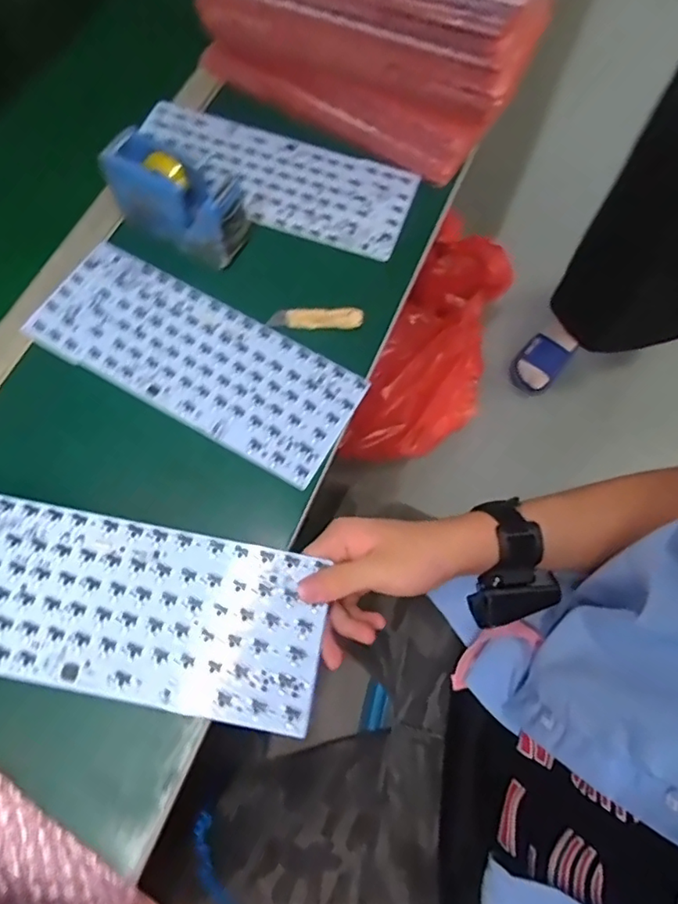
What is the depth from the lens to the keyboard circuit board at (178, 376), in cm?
52.6
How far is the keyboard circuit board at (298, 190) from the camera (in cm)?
60.9
